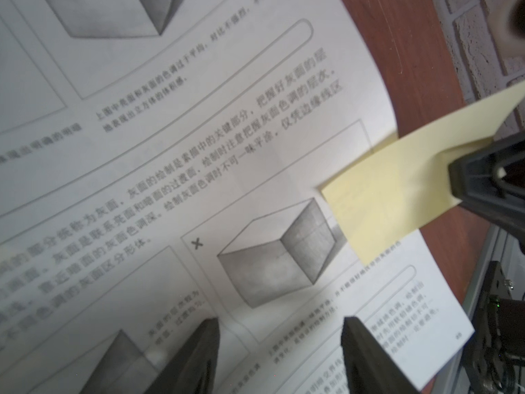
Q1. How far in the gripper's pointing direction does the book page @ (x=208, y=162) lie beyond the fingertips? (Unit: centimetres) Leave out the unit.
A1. 3.0

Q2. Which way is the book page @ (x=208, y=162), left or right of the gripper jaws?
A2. left

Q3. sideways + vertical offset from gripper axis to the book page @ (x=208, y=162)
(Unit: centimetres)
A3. left: 3.2, up: 5.4

